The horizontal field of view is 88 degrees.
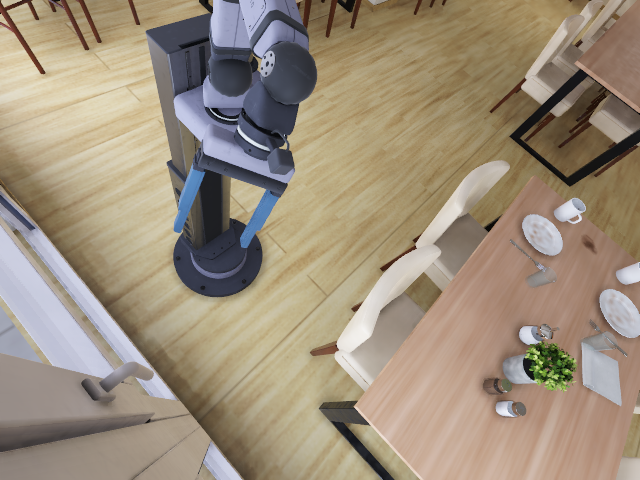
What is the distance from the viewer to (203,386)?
1587 mm

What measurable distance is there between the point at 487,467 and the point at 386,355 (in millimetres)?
493

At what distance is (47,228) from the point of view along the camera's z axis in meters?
1.72

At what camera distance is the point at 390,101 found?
2.91m

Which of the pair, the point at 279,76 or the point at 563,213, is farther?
the point at 563,213

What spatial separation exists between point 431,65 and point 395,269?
9.828 feet

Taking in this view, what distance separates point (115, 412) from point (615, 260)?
204.0 centimetres

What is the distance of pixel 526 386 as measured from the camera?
3.824 feet

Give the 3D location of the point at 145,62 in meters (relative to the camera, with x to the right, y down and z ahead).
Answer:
(-1.267, -1.289, 2.396)

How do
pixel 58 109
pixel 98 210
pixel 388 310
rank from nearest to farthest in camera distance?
pixel 388 310, pixel 98 210, pixel 58 109

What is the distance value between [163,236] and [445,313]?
4.988 ft

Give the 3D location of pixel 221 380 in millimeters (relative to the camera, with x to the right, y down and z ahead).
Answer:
(-483, 689, 1617)

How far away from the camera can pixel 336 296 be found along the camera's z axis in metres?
1.97

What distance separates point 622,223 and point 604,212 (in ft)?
0.62

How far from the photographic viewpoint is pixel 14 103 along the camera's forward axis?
78.36 inches

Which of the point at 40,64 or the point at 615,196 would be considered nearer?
the point at 40,64

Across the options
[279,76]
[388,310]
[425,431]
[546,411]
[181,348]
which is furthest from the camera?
[181,348]

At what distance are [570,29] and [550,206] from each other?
212.2cm

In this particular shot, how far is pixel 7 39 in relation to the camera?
2181mm

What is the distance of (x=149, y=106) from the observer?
223.2cm

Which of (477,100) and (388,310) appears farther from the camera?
(477,100)

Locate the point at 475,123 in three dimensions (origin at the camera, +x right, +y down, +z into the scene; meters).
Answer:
(1.456, -1.091, 3.090)

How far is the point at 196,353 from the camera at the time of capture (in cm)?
164.2
